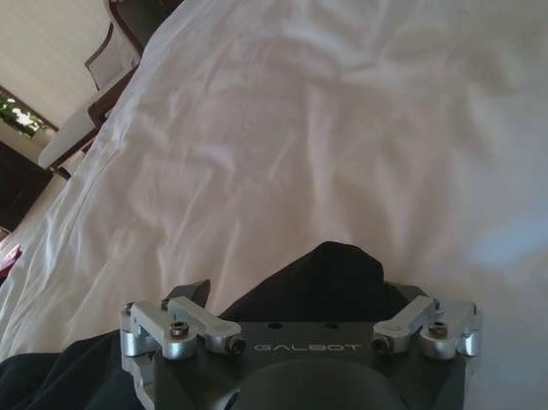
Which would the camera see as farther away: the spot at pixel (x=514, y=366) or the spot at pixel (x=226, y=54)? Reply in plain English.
Looks like the spot at pixel (x=226, y=54).
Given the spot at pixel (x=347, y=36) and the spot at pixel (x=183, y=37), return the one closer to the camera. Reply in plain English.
The spot at pixel (x=347, y=36), it seems.
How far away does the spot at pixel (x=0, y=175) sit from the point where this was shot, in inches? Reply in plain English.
171.0 in.
